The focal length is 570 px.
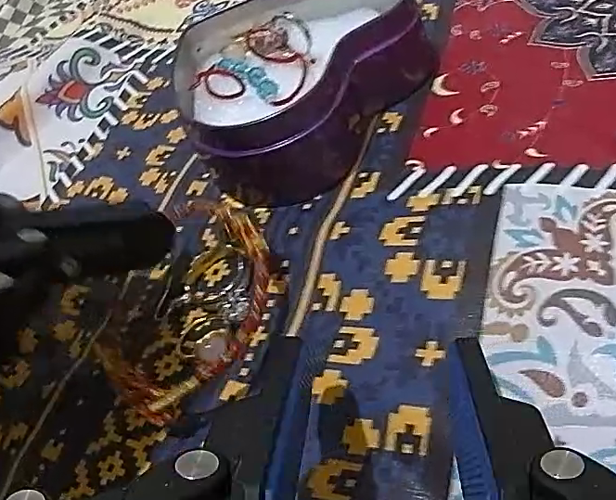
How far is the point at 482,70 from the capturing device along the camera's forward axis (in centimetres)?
19.5

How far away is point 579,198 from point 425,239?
0.04 meters

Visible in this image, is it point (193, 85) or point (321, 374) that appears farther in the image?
point (193, 85)

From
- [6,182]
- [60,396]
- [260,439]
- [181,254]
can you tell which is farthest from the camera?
[6,182]

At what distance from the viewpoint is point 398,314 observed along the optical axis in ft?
0.48

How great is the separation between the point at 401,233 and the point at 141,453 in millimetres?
95

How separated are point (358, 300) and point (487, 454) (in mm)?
77

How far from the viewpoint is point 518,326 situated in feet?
0.42

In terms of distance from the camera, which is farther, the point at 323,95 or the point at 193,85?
the point at 193,85

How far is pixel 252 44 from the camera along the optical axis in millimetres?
217

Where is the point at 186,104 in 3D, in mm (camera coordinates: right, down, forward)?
(-43, -51, 195)

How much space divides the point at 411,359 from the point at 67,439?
104mm

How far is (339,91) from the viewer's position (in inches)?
6.90

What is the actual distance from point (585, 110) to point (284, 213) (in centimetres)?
10.3

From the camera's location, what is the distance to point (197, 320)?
6.82 inches

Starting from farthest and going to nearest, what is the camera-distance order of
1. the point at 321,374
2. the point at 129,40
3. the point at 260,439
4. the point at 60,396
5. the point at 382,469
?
the point at 129,40 > the point at 60,396 > the point at 321,374 > the point at 382,469 > the point at 260,439

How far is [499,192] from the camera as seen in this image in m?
0.15

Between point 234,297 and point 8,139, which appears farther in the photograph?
point 8,139

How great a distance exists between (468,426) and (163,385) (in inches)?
3.84

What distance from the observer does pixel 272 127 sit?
166mm

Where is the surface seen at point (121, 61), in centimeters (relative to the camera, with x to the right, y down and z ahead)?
(-10.2, -9.9, 28.5)

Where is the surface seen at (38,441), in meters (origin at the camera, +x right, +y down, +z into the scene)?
(-0.084, 0.059, 0.157)

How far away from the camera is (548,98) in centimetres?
17.3
